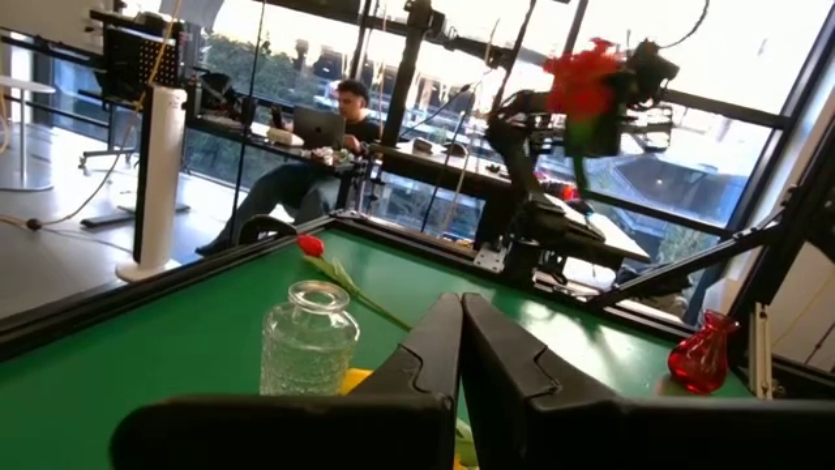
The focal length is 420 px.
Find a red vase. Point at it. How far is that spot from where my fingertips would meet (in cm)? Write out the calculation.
Where the fingertips would meet: pixel (460, 313), depth ≈ 11.0 cm
Red vase: pixel (697, 363), depth ≈ 57.8 cm
Forward = object depth - fingertip depth = 57.8 - 11.0 = 46.8 cm
Right of the fingertips ≈ 37.2 cm
Down from the fingertips ≈ 15.3 cm
Distance = sqrt(forward^2 + right^2 + down^2) = sqrt(46.8^2 + 37.2^2 + 15.3^2) = 61.7 cm
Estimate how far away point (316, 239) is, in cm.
65.2
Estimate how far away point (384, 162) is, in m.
1.204
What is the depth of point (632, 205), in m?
3.286
